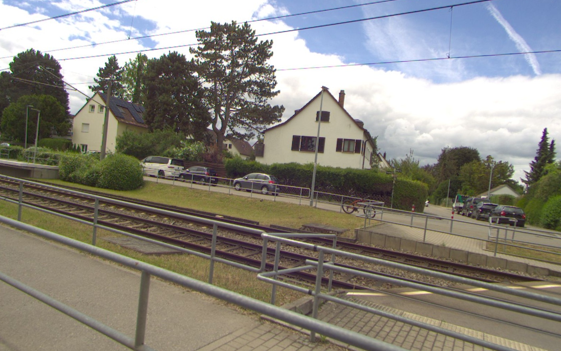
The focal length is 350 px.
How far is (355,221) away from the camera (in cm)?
1541

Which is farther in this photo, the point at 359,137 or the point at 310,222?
the point at 359,137

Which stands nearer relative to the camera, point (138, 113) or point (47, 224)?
point (47, 224)

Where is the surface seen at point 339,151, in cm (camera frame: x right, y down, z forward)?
(557, -216, 3369)

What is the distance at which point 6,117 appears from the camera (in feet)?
162

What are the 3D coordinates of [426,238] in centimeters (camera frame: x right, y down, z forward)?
(479, 199, 1155)

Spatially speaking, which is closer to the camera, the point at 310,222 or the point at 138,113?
the point at 310,222

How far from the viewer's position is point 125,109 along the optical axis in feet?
176

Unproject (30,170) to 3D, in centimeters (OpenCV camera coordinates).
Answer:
(-1754, -32, 2469)

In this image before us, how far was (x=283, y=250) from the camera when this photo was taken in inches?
383

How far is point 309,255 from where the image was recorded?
9350 mm

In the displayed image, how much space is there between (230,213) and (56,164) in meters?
19.1

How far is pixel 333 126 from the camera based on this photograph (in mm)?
34009

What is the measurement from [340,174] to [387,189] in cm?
345

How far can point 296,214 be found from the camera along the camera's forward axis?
1710 cm

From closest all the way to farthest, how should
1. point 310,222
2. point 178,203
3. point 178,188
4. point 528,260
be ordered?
point 528,260 < point 310,222 < point 178,203 < point 178,188

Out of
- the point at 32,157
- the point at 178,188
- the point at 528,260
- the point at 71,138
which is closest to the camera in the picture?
the point at 528,260

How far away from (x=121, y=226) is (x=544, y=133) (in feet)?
201

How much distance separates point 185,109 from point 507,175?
51.8 meters

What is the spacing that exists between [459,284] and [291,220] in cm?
823

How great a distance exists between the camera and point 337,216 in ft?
53.9

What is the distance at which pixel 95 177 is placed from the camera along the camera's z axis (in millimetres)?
23449

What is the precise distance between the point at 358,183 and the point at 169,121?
29.1m
